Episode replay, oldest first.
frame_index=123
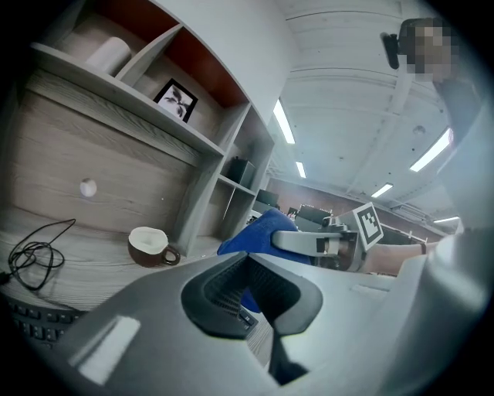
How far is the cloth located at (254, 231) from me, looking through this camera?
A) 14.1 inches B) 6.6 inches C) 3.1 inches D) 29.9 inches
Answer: B
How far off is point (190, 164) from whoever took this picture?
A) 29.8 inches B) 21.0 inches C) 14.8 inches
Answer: C
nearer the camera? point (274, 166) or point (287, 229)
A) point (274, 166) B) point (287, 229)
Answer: B
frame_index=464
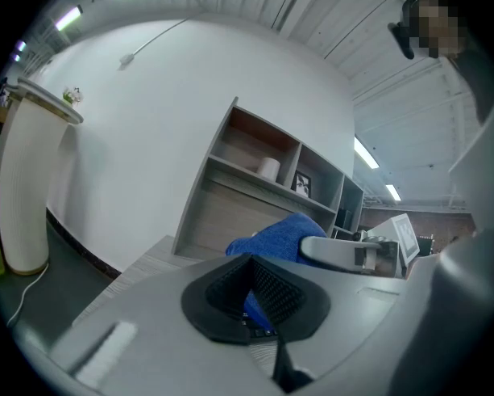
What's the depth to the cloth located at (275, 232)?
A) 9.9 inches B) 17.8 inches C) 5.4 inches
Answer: C
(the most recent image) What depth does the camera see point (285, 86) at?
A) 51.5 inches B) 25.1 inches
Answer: B
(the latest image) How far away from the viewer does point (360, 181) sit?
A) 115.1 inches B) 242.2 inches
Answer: A
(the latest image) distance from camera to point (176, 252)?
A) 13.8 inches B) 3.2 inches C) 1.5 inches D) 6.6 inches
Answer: A
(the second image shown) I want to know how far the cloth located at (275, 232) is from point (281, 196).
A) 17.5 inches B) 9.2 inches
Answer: A
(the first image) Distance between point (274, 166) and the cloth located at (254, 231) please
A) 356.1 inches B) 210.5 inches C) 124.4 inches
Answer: B
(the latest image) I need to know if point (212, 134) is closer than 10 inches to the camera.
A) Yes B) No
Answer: B
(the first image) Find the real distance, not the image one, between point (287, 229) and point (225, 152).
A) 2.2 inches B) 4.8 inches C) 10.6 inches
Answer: C
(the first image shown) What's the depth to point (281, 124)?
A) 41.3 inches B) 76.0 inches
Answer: B
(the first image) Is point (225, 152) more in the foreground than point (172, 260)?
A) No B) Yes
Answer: A
